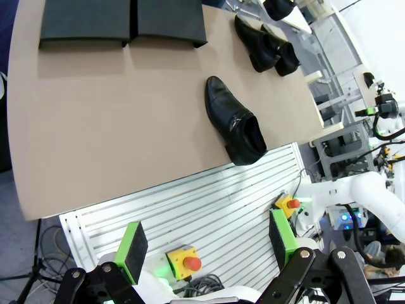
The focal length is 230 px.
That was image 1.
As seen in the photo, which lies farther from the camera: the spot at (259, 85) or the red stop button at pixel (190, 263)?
spot at (259, 85)
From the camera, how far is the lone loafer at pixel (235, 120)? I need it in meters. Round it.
0.6
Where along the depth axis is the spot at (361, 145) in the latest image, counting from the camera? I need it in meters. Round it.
2.2
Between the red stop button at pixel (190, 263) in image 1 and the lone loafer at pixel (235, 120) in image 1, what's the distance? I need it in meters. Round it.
0.4
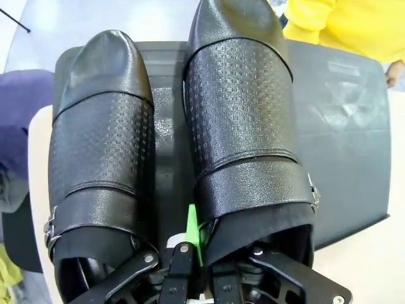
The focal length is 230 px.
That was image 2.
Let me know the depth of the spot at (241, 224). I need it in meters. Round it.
0.1
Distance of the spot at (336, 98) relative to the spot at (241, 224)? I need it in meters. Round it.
0.2
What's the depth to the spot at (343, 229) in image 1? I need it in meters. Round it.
2.6
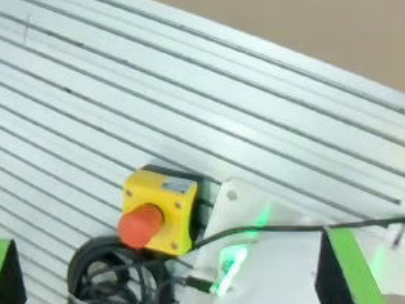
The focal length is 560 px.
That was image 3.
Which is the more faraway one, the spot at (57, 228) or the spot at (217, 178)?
spot at (57, 228)
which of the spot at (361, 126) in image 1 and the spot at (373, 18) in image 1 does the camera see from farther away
spot at (373, 18) in image 1
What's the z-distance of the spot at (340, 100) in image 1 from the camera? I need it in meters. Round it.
2.3
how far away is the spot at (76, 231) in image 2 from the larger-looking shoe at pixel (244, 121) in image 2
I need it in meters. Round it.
0.1
